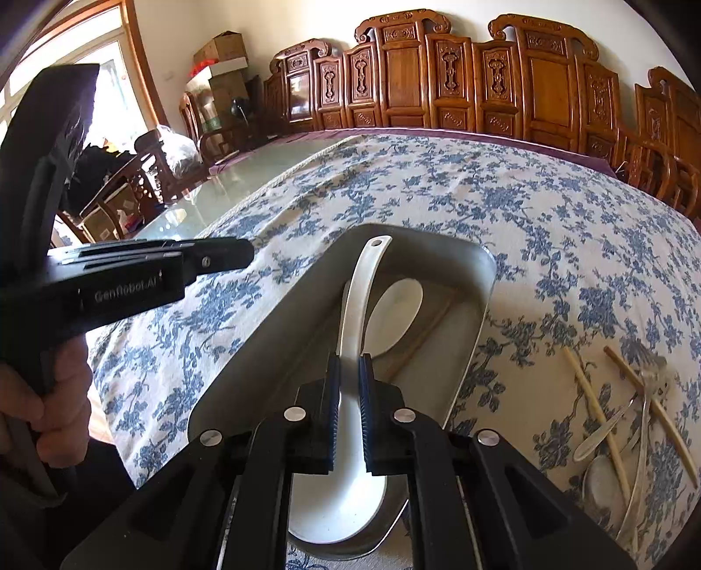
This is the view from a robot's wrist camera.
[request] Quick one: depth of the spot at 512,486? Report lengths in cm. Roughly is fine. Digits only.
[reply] 5
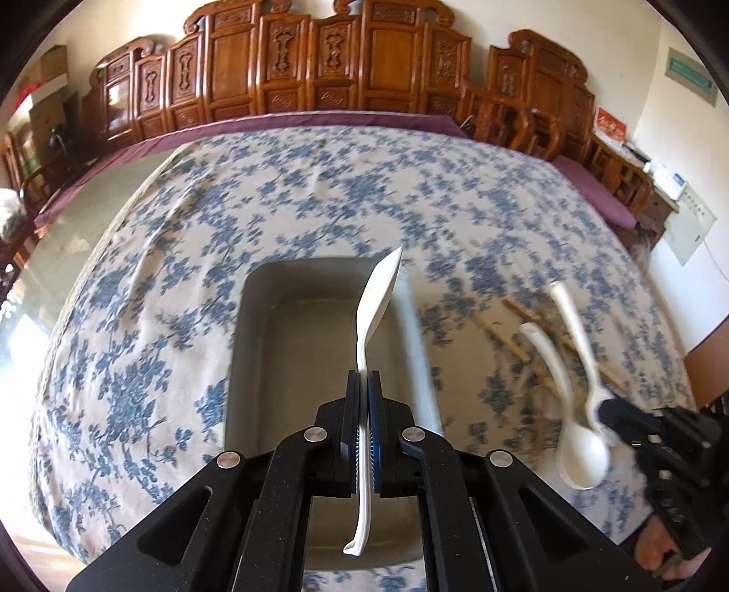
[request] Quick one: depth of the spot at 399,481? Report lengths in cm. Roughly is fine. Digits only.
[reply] 6
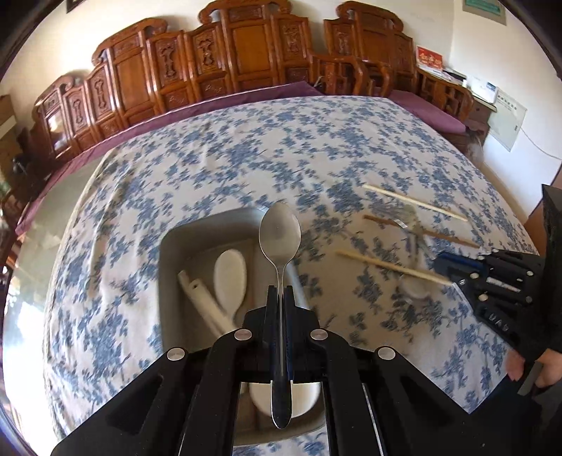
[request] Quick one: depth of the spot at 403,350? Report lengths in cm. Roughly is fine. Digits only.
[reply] 17
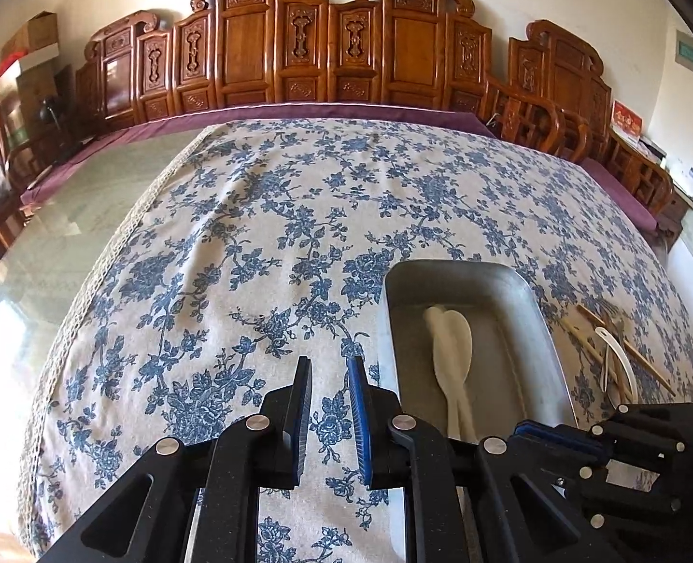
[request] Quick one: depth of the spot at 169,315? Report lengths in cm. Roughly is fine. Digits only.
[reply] 23
